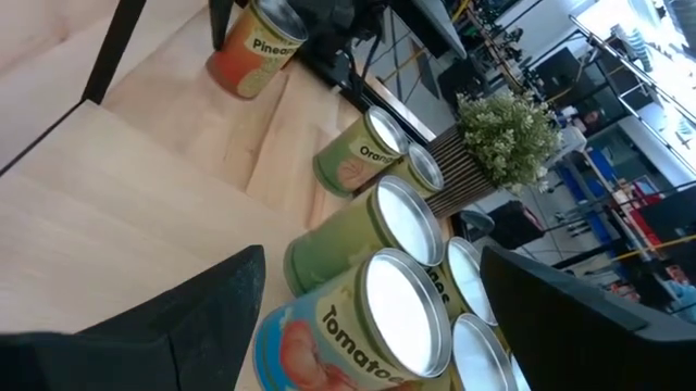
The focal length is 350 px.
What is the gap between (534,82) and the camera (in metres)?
3.670

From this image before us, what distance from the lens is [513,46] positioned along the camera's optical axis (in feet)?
13.106

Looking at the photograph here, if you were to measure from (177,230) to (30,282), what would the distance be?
77mm

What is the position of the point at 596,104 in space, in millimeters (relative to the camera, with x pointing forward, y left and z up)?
(3683, -2658, 1008)

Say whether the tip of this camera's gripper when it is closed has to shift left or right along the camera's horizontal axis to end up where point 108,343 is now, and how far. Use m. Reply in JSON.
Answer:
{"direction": "left", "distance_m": 0.041}

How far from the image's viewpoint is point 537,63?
3655 millimetres

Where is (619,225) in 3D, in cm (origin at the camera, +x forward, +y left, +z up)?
(250.3, -197.1, -18.0)

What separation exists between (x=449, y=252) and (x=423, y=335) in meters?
0.078

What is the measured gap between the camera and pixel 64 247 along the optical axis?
0.179 meters

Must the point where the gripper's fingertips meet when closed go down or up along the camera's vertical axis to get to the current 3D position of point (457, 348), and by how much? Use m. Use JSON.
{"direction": "down", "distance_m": 0.066}

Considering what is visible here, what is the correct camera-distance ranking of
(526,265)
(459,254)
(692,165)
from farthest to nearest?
(692,165) → (459,254) → (526,265)

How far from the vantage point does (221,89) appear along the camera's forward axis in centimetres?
39.5

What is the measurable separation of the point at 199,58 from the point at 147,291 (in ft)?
0.974

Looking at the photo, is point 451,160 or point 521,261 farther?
point 451,160

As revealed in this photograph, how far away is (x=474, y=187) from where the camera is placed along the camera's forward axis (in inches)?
21.73

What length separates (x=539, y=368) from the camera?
0.265 ft

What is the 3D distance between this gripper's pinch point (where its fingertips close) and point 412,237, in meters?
0.127

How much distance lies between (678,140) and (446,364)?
5.261 meters

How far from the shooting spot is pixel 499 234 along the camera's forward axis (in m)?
3.003

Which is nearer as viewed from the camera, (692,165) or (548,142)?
(548,142)

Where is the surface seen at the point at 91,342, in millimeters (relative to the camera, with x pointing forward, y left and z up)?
(43, 31, -17)

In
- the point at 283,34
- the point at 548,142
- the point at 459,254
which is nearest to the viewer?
the point at 459,254

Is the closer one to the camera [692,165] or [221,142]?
[221,142]

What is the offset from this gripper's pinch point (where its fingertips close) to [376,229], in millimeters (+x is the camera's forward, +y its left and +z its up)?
(110, -9, 0)

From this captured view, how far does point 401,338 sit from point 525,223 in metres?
3.081

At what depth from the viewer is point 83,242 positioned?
18.6 centimetres

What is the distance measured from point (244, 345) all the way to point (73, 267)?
0.142 m
